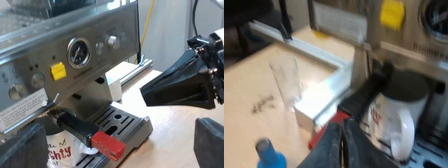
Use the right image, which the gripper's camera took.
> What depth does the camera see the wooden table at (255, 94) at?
About 515 mm.
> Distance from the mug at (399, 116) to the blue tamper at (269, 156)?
About 217 mm.
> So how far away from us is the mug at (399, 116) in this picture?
About 296 mm.
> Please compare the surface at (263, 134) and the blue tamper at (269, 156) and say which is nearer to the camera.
The blue tamper at (269, 156).
